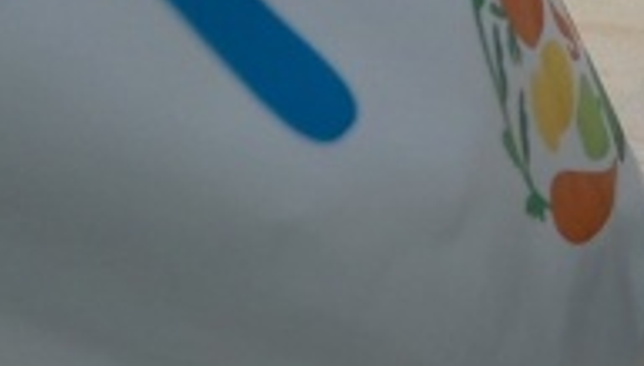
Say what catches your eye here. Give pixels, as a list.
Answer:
- pouch [169, 209]

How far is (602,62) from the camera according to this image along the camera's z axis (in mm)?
153

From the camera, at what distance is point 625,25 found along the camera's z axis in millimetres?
157

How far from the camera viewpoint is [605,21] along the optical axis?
0.160 metres

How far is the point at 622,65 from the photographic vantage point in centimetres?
15.1
